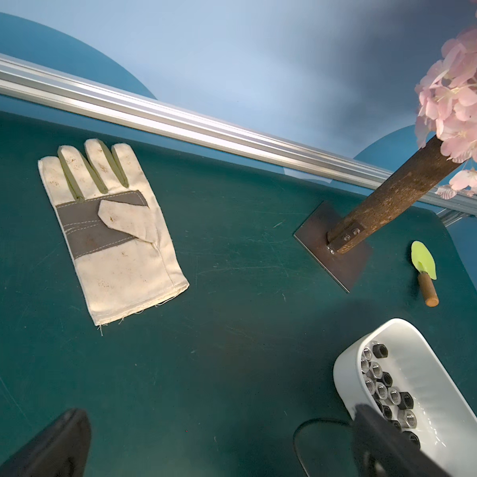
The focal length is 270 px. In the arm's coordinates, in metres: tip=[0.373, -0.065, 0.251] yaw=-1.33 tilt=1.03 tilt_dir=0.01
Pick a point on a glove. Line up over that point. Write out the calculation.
Glove: at (102, 199)
Spot straight below the gripper: (142, 413)
Offset right in the image ≈ -0.089 m
Offset up in the image ≈ 0.242 m
Image right, in the arm's axes = (cos(yaw), sin(yaw)) = (cos(-1.33), sin(-1.33)) = (0.238, -0.971)
Image up, in the arm's axes = (-sin(yaw), cos(yaw)) = (0.971, 0.238)
Move = offset right × image right + offset up × image up = -0.089 × (0.238, -0.971) + 0.242 × (0.971, 0.238) = (0.214, 0.144) m
Goal = tip + move = (0.373, -0.065) + (0.214, 0.144) = (0.587, 0.079) m
Distance to move = √(0.214² + 0.144²) = 0.258 m
Already lined up (within 0.02 m)? 0.258 ≥ 0.02, so no
